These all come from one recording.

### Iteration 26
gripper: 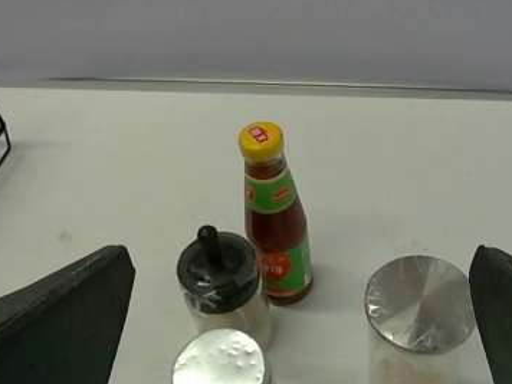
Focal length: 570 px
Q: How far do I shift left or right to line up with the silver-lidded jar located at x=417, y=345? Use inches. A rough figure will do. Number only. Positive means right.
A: +3

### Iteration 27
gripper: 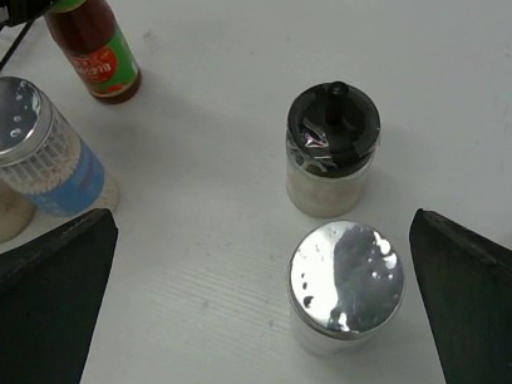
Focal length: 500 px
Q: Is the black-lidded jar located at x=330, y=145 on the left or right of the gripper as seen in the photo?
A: right

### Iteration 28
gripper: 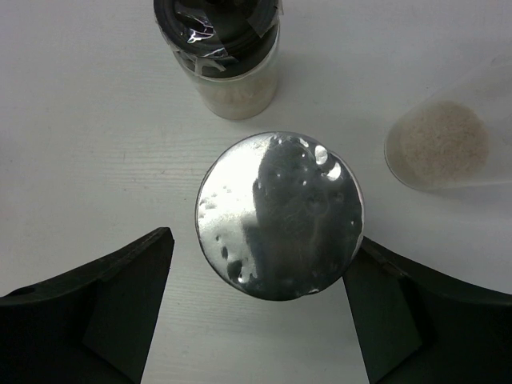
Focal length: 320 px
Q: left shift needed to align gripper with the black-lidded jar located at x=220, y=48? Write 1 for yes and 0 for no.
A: 1
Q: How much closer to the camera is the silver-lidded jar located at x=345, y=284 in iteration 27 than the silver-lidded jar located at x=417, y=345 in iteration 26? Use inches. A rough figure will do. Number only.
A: 3

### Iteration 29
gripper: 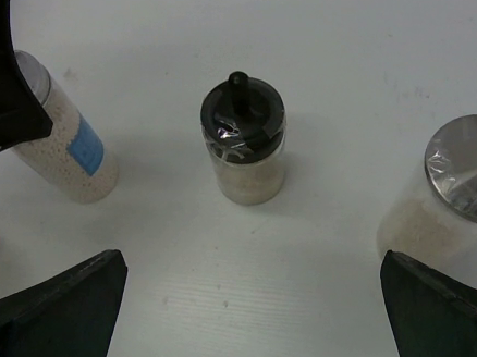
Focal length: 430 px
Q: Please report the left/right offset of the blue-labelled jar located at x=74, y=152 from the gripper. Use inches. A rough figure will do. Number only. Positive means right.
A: -6
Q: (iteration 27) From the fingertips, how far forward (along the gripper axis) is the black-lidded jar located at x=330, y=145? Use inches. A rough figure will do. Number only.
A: 5
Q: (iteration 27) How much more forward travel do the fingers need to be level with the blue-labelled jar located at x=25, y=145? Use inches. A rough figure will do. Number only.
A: 4
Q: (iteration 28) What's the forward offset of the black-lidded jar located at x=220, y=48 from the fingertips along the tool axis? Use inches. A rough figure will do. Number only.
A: 3
